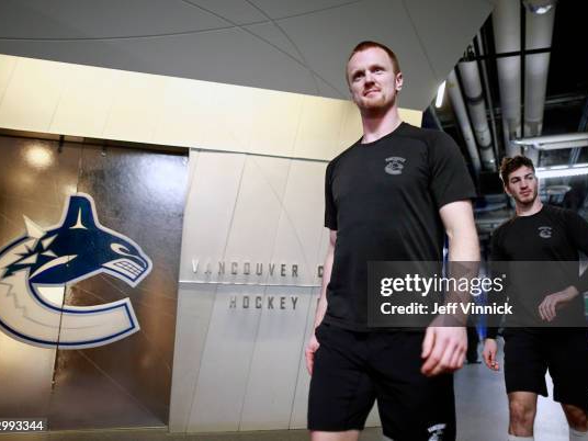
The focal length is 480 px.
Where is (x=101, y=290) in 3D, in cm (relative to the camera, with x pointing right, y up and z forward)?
(-142, -51, 360)

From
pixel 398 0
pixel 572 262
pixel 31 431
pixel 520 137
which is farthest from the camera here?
pixel 520 137

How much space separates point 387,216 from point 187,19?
2393 millimetres

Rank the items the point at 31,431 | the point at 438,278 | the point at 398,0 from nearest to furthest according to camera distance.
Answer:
the point at 438,278
the point at 398,0
the point at 31,431

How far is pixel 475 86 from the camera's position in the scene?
5.61 meters

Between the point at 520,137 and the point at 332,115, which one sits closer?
the point at 332,115

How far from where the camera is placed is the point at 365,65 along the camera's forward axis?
124 cm

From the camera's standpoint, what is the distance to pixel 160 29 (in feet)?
10.2

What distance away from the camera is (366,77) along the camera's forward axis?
124 cm

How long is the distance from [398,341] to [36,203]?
3.31 meters

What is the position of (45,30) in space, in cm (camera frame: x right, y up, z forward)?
(-157, 121, 310)

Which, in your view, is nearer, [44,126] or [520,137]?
[44,126]

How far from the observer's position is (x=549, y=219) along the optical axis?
2297 mm

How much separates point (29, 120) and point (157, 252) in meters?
1.32

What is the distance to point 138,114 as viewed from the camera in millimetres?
3671

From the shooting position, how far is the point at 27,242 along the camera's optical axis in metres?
3.55

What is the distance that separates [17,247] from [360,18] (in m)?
2.87

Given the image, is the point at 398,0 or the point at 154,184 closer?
the point at 398,0

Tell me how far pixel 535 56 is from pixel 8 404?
5533 mm

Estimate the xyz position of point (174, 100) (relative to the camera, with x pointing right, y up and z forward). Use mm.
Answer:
(-913, 923, 3732)

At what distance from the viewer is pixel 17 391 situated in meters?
3.41

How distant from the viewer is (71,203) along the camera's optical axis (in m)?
3.64

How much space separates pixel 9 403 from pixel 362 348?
3.24 m
